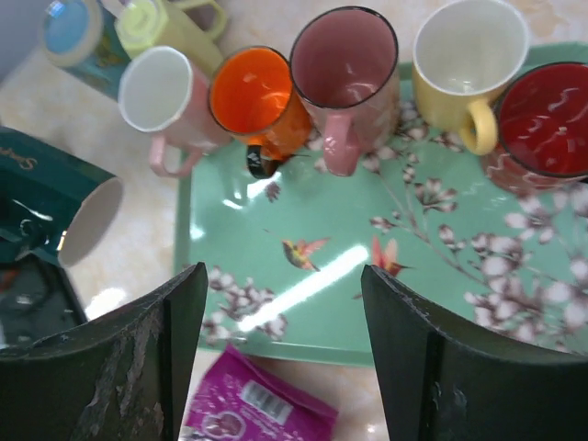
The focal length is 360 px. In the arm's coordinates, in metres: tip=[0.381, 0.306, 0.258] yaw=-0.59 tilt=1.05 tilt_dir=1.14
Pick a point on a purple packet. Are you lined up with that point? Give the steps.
Purple packet: at (242, 401)
Spot straight below the gripper: (348, 277)
Error right in the image ≈ -0.095 m
Error up in the image ≈ -0.114 m
Image right, in the arm's axes = (cos(yaw), sin(yaw)) = (cos(-0.59), sin(-0.59)) = (0.831, -0.556)
Image up, in the arm's axes = (-sin(yaw), cos(yaw)) = (0.556, 0.831)
Move = error right · image right + error up · image up = -0.095 · (0.831, -0.556) + (-0.114) · (0.556, 0.831) = (-0.142, -0.042) m
New position = tip + move = (0.381, 0.306) + (-0.142, -0.042) = (0.239, 0.264) m
Distance to move = √((-0.142)² + (-0.042)²) = 0.148 m
Lined up (within 0.02 m)? 0.148 ≥ 0.02, so no
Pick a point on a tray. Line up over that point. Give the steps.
Tray: at (501, 259)
Spot straight below the gripper: (348, 277)
Error right in the image ≈ 0.144 m
Error up in the image ≈ 0.016 m
Image right, in the arm's axes = (cos(yaw), sin(yaw)) = (cos(-0.59), sin(-0.59)) = (0.831, -0.556)
Image up, in the arm's axes = (-sin(yaw), cos(yaw)) = (0.556, 0.831)
Move = error right · image right + error up · image up = 0.144 · (0.831, -0.556) + 0.016 · (0.556, 0.831) = (0.129, -0.067) m
New position = tip + move = (0.381, 0.306) + (0.129, -0.067) = (0.510, 0.239) m
Distance to move = √(0.129² + (-0.067)²) = 0.145 m
Lined up before moving (within 0.02 m)? 0.145 ≥ 0.02, so no
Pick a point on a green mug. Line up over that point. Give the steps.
Green mug: at (60, 201)
Spot straight below the gripper: (348, 277)
Error right in the image ≈ -0.179 m
Error up in the image ≈ 0.051 m
Image right, in the arm's axes = (cos(yaw), sin(yaw)) = (cos(-0.59), sin(-0.59)) = (0.831, -0.556)
Image up, in the arm's axes = (-sin(yaw), cos(yaw)) = (0.556, 0.831)
Move = error right · image right + error up · image up = -0.179 · (0.831, -0.556) + 0.051 · (0.556, 0.831) = (-0.120, 0.142) m
New position = tip + move = (0.381, 0.306) + (-0.120, 0.142) = (0.261, 0.448) m
Distance to move = √((-0.120)² + 0.142²) = 0.186 m
Lined up before moving (within 0.02 m)? 0.186 ≥ 0.02, so no
